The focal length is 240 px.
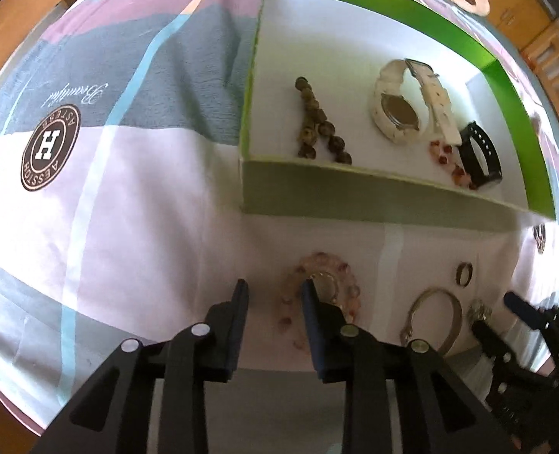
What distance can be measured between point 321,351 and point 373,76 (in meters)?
0.21

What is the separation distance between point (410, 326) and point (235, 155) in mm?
165

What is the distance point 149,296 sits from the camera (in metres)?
0.12

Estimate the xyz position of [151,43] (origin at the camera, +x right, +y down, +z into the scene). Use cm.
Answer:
(-11.7, -17.0, 14.4)

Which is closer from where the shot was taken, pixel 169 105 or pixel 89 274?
pixel 89 274

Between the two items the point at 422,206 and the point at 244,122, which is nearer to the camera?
the point at 244,122

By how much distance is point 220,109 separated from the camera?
5.57 inches

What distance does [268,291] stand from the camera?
0.13 metres

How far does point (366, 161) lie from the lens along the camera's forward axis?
150mm

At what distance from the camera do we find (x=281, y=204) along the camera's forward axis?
110 millimetres

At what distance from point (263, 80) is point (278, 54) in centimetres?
3.7

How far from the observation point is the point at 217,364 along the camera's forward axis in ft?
0.21

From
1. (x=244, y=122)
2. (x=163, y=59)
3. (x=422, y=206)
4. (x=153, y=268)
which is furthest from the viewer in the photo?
(x=163, y=59)

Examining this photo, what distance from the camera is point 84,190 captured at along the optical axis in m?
0.12

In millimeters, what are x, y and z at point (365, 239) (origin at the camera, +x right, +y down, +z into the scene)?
(54, 8, 142)

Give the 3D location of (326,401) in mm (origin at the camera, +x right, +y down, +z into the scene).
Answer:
(32, 114, 122)

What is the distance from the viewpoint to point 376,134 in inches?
6.14

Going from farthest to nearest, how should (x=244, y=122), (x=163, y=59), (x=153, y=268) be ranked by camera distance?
(x=163, y=59), (x=153, y=268), (x=244, y=122)

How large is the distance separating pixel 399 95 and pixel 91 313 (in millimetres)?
274

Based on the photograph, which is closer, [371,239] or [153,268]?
[153,268]

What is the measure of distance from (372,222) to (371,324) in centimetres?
6.6

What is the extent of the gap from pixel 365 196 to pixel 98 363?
18.7 centimetres

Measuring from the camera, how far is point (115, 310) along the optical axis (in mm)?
112
